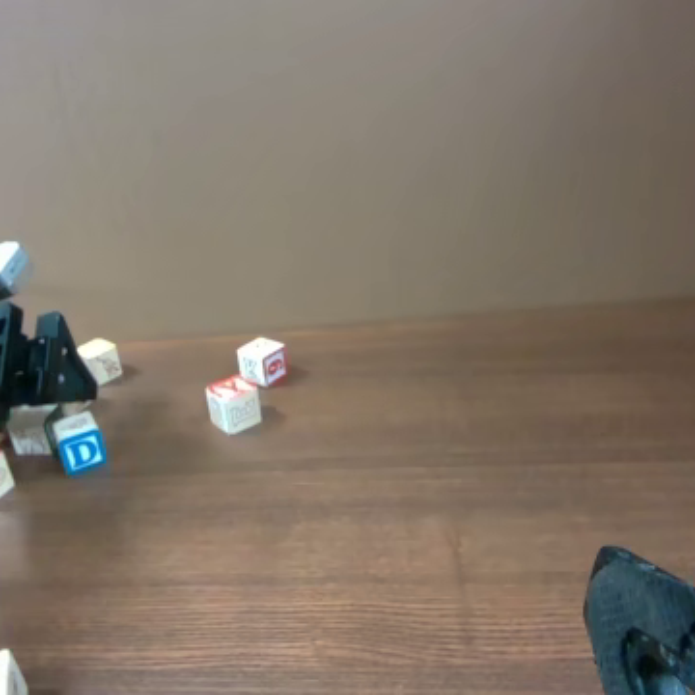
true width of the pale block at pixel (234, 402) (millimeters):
38
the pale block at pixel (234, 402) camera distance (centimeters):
46.4
